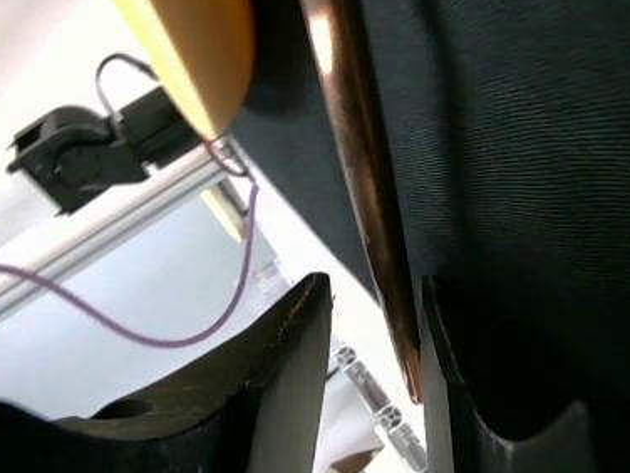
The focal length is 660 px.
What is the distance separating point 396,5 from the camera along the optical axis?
0.316 feet

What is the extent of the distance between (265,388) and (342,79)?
0.044m

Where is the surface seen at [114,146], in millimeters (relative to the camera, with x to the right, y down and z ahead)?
(-160, -73, 553)

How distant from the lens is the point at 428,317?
0.114m

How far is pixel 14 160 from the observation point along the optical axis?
545mm

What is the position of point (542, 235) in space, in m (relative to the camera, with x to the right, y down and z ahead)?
(0.035, 0.000, 0.097)

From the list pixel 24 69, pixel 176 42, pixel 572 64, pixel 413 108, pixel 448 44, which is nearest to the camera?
pixel 572 64

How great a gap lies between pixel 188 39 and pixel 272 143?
3.31 inches

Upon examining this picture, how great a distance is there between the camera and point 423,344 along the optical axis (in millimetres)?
125

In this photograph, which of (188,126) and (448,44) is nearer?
(448,44)

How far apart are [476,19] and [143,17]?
7.9cm

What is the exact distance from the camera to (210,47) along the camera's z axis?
0.145 metres

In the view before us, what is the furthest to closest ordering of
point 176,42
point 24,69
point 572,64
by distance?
point 24,69 → point 176,42 → point 572,64

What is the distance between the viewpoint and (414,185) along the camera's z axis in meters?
0.130

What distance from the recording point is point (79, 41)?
81.5 centimetres

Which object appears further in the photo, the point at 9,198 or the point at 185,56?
the point at 9,198

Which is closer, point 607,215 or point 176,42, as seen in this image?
point 607,215

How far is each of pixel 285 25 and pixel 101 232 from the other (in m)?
0.849

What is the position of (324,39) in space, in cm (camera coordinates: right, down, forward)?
(0.1, -2.7, 9.1)

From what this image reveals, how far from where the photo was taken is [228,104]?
0.548 ft

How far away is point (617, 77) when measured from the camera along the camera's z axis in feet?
0.210

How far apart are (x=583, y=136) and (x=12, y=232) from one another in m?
0.563
